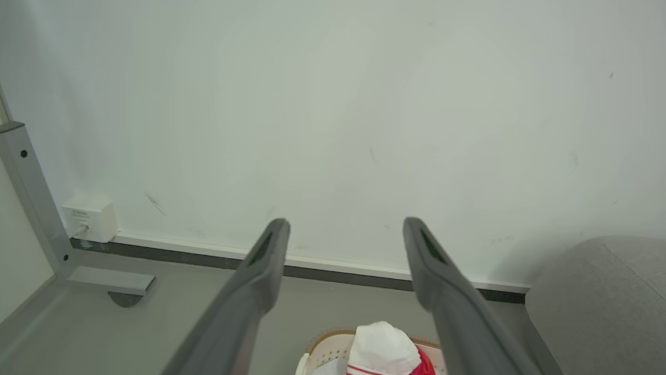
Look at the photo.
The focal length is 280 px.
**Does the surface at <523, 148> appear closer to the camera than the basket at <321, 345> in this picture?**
No.

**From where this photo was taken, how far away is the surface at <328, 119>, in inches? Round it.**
Roughly 22 inches.

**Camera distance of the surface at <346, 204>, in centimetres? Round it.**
Roughly 66 centimetres.

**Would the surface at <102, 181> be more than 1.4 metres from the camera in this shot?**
No.

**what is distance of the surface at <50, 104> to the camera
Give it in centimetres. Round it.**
Roughly 57 centimetres.

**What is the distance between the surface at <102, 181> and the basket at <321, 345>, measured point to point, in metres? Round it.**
Roughly 0.61 metres.

